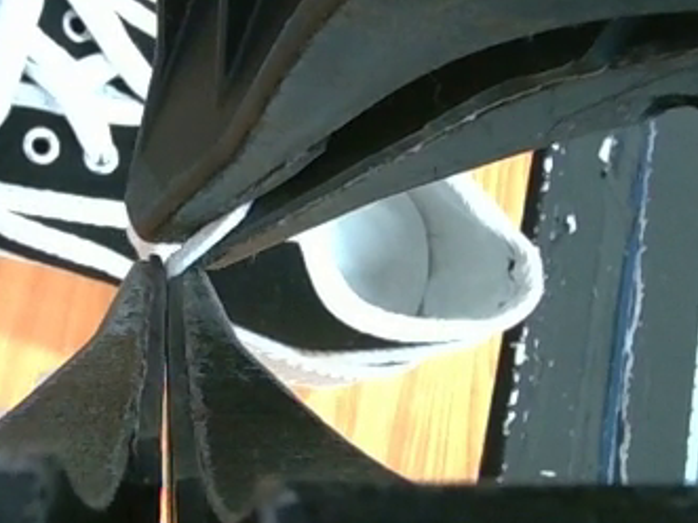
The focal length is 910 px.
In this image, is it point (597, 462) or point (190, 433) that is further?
point (597, 462)

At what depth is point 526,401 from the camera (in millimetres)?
395

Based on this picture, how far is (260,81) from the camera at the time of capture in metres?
0.098

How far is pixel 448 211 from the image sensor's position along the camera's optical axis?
28.0 cm

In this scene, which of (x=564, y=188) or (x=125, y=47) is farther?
(x=564, y=188)

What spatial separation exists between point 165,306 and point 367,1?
0.060m

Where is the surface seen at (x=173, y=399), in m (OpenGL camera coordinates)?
(-0.018, -0.014, -0.092)

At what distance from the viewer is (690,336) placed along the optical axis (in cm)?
46.8

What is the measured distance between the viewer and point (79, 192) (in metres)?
0.204

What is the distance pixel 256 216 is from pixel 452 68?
4.2 cm

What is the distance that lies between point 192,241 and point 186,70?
0.088ft

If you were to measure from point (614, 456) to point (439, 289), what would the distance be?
17.2 cm

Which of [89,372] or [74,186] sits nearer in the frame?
[89,372]

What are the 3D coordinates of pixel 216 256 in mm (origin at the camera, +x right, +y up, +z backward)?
(-21, 1, -143)

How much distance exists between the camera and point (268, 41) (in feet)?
0.354

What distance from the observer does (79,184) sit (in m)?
0.204

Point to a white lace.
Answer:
(203, 235)

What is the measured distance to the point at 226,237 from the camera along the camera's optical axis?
5.53 inches
